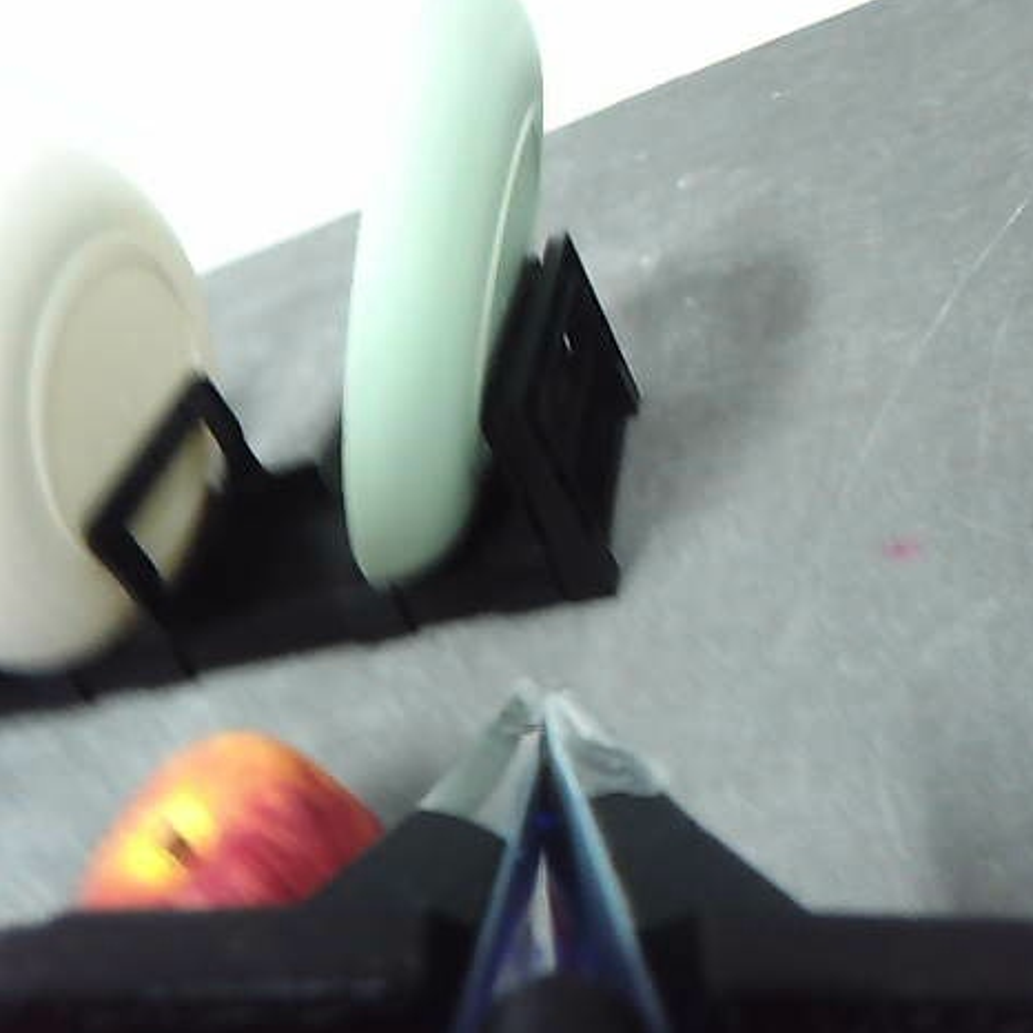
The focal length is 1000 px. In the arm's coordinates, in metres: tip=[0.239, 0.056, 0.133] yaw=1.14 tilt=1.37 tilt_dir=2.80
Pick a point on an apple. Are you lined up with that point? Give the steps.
Apple: pixel (229, 827)
Spot straight below the gripper: below the picture
Gap right in the picture ≈ -0.104 m
Gap up in the picture ≈ 0.058 m
Picture right, in the arm's axes = (cos(yaw), sin(yaw)) = (cos(1.14), sin(1.14)) = (0.418, 0.909)
Picture up, in the arm's axes = (-sin(yaw), cos(yaw)) = (-0.909, 0.418)
Move = gap right × picture right + gap up × picture up = -0.104 × (0.418, 0.909) + 0.058 × (-0.909, 0.418) = (-0.096, -0.070) m
Goal = tip + move = (0.239, 0.056) + (-0.096, -0.070) = (0.143, -0.014) m
Length of the move = √((-0.096)² + (-0.070)²) = 0.119 m
Lined up (within 0.02 m)? 0.119 ≥ 0.02, so no
